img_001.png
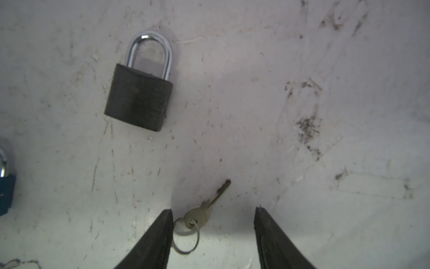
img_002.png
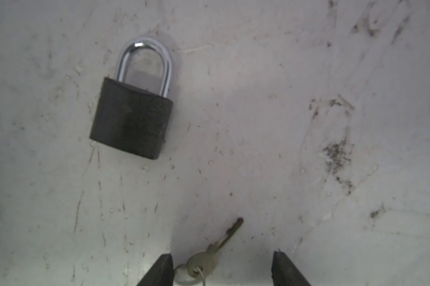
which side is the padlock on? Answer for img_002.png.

left

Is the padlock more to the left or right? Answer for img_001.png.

left

